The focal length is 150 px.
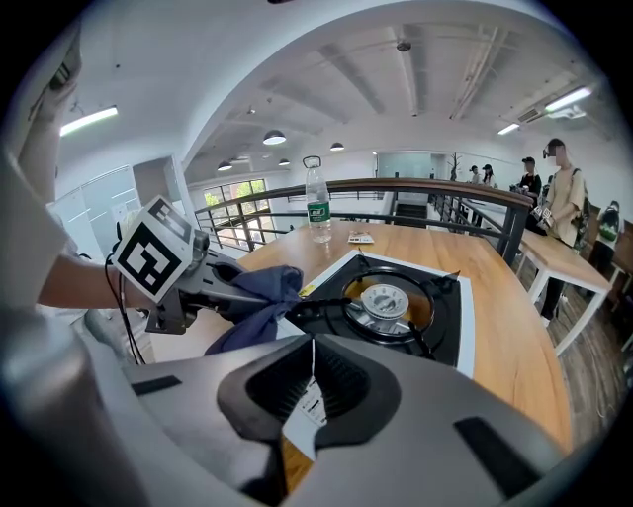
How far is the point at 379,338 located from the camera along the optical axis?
0.15 m

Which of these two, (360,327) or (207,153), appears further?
(207,153)

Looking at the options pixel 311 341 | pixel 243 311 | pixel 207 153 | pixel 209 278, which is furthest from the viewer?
pixel 207 153

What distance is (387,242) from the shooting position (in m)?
0.55

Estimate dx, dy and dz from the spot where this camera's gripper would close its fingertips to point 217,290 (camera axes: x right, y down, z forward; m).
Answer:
(-0.106, -0.017, 0.044)

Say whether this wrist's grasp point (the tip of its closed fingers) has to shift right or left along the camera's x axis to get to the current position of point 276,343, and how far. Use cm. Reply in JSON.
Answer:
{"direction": "left", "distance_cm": 1.8}

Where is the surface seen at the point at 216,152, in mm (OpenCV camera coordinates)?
(-3292, -3534, 3728)

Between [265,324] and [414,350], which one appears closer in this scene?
[414,350]

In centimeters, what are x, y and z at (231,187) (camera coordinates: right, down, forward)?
(-321.1, -273.5, 491.9)

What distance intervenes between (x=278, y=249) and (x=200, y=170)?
5.48 m

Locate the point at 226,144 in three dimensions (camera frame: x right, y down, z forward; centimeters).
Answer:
(-283.5, -366.5, 361.8)

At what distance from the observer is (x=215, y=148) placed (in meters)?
3.64

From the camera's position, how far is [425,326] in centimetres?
14.8

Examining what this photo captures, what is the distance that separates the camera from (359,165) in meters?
4.88

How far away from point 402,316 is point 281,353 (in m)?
0.17

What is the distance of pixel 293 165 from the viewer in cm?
576.0

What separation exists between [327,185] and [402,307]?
0.95 metres

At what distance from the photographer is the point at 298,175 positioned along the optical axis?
5937mm

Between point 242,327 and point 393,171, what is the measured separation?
19.998 ft

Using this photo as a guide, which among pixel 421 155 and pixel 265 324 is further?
pixel 421 155

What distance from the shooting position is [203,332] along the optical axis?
0.859 feet

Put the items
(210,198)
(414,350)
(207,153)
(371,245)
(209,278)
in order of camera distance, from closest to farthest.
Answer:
(414,350) → (209,278) → (371,245) → (207,153) → (210,198)

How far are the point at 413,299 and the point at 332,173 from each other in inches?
247.52

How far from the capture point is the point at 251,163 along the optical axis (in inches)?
185.37

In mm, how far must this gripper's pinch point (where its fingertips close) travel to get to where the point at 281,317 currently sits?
100

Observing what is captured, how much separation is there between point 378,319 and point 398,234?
549mm

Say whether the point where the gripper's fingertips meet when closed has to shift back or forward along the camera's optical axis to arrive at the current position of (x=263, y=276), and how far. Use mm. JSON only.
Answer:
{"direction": "forward", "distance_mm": 81}
